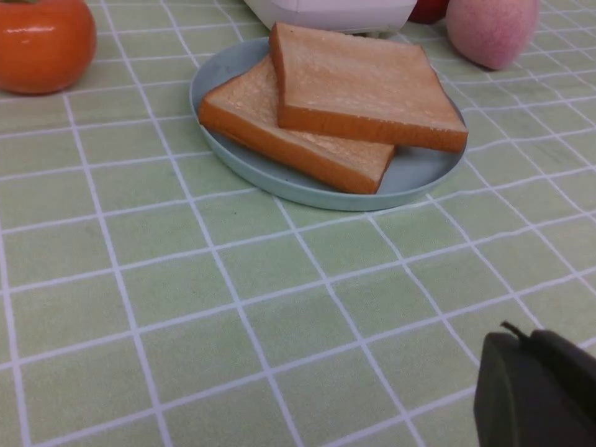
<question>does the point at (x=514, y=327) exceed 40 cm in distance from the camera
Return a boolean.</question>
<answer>False</answer>
